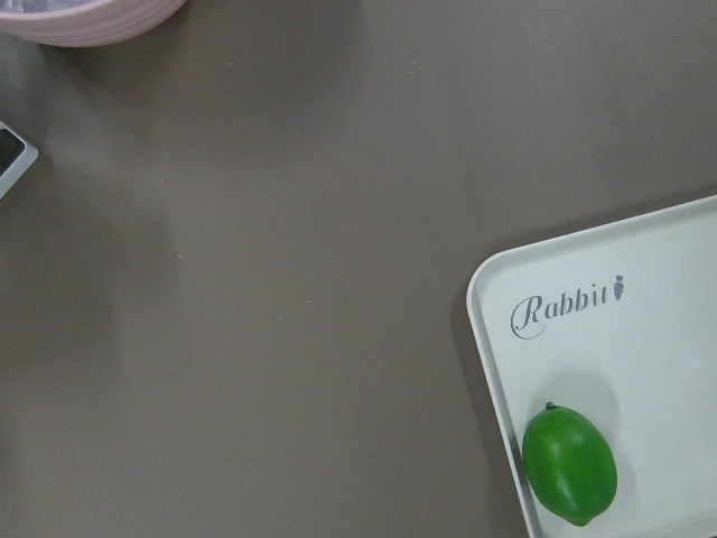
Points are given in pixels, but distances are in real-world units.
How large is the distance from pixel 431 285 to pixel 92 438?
24.4 centimetres

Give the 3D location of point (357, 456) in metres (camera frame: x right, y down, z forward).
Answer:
(-0.001, 0.123, 0.347)

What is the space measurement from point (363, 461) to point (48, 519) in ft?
0.668

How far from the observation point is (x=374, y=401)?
1.149ft

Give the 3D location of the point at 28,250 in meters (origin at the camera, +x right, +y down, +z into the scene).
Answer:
(-0.217, -0.014, 0.341)

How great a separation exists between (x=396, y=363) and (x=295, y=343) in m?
0.069

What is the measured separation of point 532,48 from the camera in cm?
37.8

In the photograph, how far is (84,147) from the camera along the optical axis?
34.9 cm

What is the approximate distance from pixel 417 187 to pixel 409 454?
0.182 m

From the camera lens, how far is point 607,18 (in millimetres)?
384

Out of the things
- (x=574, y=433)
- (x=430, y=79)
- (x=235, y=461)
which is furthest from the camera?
(x=430, y=79)

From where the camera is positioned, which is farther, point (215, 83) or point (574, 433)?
point (215, 83)

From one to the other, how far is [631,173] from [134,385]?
14.73 inches

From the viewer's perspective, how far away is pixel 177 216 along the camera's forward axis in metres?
0.350

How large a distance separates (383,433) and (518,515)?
10.7 cm

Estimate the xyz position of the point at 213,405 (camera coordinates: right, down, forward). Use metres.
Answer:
(-0.096, 0.087, 0.342)

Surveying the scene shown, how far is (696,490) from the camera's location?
36.1cm

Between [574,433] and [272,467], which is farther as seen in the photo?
[272,467]

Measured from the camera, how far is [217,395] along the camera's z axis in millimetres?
343

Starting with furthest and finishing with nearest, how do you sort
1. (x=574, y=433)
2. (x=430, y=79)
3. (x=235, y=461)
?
(x=430, y=79) > (x=235, y=461) > (x=574, y=433)

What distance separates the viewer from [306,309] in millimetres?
352

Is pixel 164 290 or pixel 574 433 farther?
pixel 164 290

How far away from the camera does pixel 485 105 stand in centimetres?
37.2
